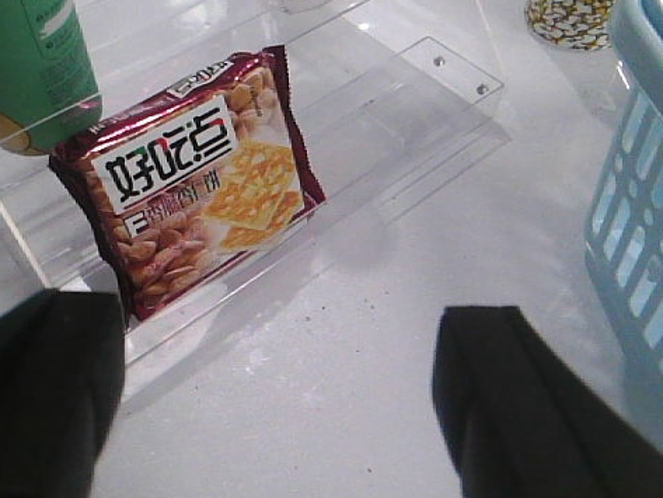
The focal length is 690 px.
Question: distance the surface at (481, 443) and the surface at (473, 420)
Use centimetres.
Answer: 0.4 cm

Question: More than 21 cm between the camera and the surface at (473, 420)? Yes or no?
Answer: no

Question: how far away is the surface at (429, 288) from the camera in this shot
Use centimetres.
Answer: 44.7 cm

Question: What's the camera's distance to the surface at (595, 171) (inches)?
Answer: 20.0 in

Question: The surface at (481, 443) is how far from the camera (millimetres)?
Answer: 91 mm

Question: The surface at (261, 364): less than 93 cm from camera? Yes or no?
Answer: yes

